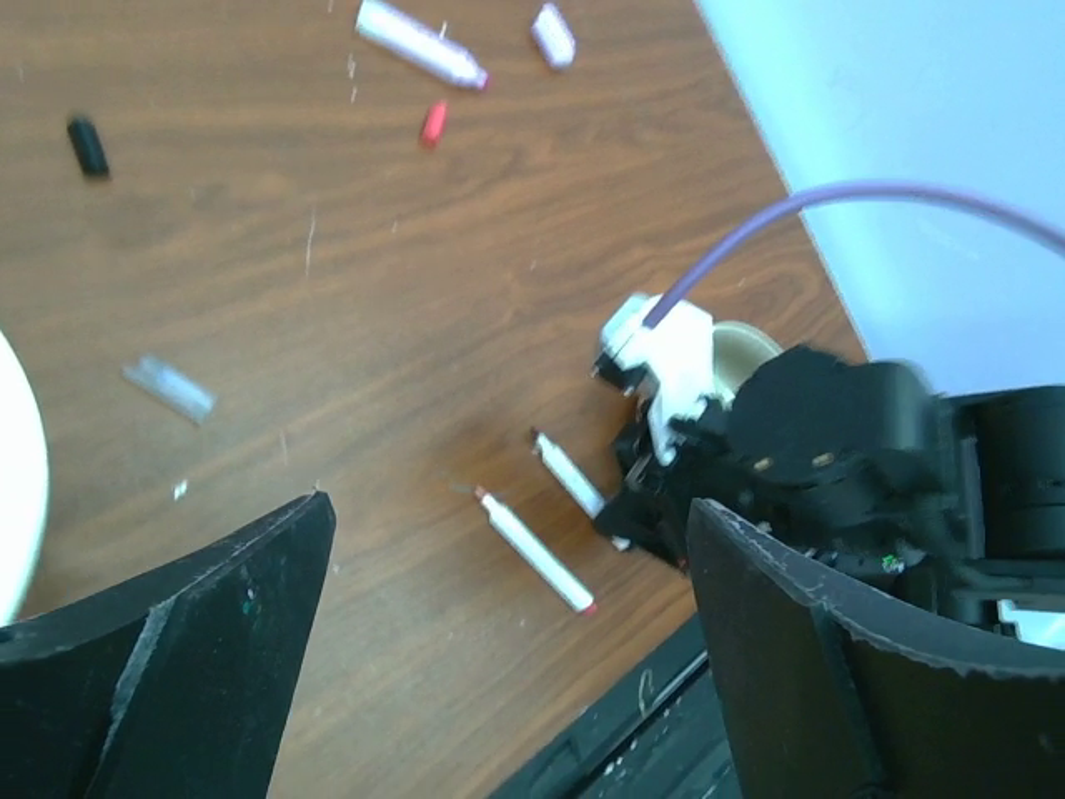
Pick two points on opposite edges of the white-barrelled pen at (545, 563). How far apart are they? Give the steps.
Real size ≈ 11.3 cm
Endpoints: (474, 490), (592, 612)
Size in the image = √((592 - 474)² + (612 - 490)²) = 170 px
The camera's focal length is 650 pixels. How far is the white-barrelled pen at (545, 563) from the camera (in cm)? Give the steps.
Depth = focal length · real size / size in the image = 650 · 11.3 / 170 = 43.2 cm
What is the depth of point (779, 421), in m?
0.249
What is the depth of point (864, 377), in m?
0.235
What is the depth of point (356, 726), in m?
0.339
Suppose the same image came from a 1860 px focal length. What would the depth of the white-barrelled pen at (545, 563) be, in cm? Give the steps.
Depth = focal length · real size / size in the image = 1860 · 11.3 / 170 = 123.6 cm
